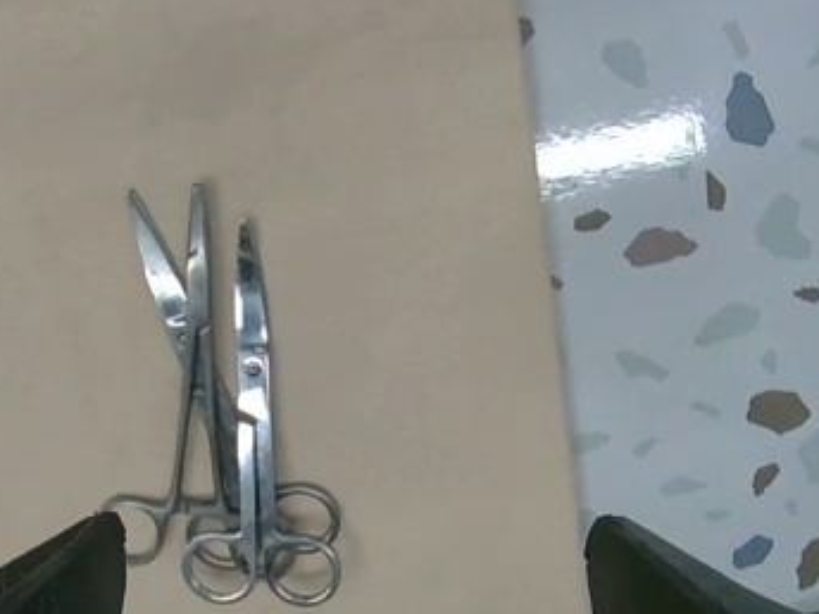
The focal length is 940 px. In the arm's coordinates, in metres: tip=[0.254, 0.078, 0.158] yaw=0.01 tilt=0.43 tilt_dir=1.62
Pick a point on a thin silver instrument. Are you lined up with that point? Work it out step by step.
Thin silver instrument: at (258, 543)
Where the gripper would land: (370, 270)
Gap right in the image ~ -0.039 m
Gap up in the image ~ -0.099 m
Image right, in the arm's axes = (cos(yaw), sin(yaw)) = (cos(0.01), sin(0.01)) = (1.000, 0.010)
Image up, in the arm's axes = (-sin(yaw), cos(yaw)) = (-0.010, 1.000)
Move = gap right * image right + gap up * image up = -0.039 * (1.000, 0.010) + (-0.099) * (-0.010, 1.000) = (-0.038, -0.099) m
New position = tip + move = (0.254, 0.078) + (-0.038, -0.099) = (0.216, -0.021) m
Distance to move = sqrt((-0.038)**2 + (-0.099)**2) = 0.106 m
Lined up (within 0.02 m)? 0.106 >= 0.02, so no
